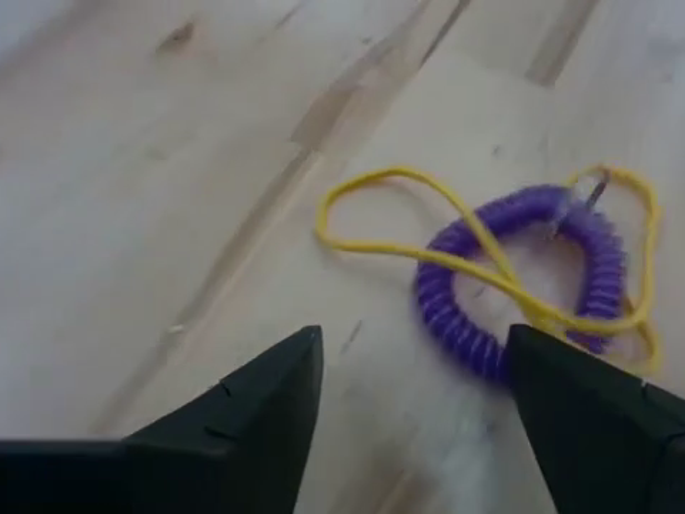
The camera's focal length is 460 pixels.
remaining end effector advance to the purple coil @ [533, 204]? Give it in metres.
0.026
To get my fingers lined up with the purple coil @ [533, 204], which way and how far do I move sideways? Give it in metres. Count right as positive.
0.032
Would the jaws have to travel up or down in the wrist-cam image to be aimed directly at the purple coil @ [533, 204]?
up
